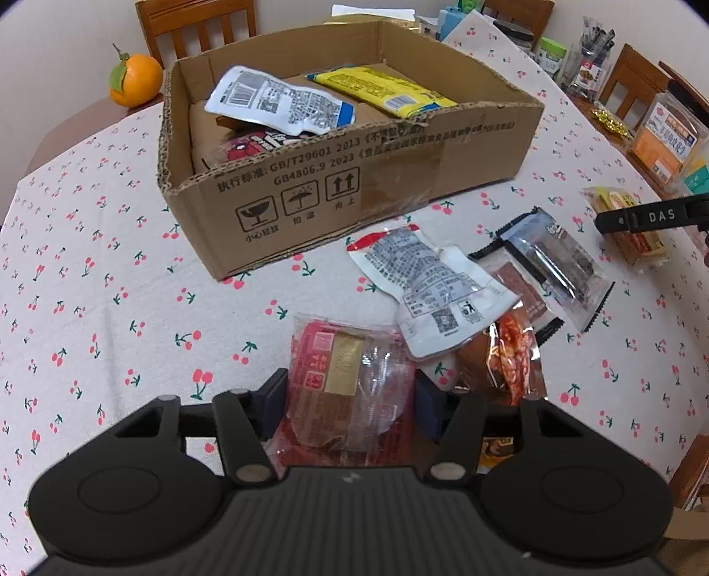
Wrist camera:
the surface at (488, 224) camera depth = 22.1 centimetres.
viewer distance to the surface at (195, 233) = 15.1 centimetres.
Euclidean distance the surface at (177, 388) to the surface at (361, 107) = 26.6 centimetres.
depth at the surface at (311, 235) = 19.7 centimetres.
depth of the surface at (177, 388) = 16.1 centimetres.
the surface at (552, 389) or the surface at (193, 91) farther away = The surface at (193, 91).
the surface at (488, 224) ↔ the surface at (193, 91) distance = 32.4 centimetres.
